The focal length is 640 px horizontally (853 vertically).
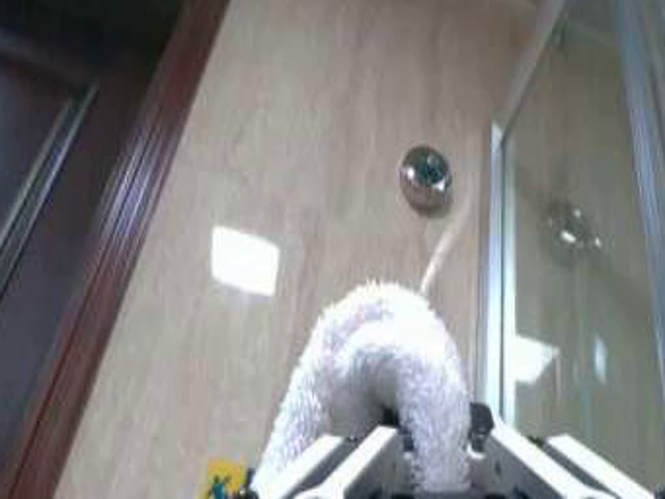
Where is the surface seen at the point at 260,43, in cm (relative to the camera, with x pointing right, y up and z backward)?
(-12.9, 28.4, -117.0)

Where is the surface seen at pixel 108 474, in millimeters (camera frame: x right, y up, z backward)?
(-265, -201, -796)

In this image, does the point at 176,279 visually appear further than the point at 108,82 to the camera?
No

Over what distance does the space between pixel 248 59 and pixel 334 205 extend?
27.2cm

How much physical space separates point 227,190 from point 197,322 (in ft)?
0.600

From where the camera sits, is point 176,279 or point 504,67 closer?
point 176,279

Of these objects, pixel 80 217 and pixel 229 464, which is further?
pixel 80 217

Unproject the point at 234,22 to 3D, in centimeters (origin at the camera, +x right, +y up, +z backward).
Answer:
(-17.7, 31.5, -117.9)

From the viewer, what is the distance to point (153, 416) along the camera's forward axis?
0.835 meters

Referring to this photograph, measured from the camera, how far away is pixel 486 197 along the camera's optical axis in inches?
42.92

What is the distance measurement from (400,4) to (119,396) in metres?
0.809

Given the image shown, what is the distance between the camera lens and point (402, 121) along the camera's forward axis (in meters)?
1.156

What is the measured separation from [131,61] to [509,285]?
76.1 centimetres

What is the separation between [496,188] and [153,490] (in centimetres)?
64.9

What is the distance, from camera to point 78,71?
1.190 m

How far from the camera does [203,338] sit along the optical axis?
0.895m

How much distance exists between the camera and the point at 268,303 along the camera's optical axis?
0.937 meters

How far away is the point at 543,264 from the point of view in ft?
3.318

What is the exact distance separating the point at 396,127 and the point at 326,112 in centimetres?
13.0

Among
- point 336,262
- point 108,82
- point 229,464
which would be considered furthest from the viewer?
point 108,82

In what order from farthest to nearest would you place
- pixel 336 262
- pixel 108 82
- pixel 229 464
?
pixel 108 82
pixel 336 262
pixel 229 464

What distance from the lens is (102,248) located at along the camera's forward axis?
0.906 meters

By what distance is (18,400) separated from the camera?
90.3cm
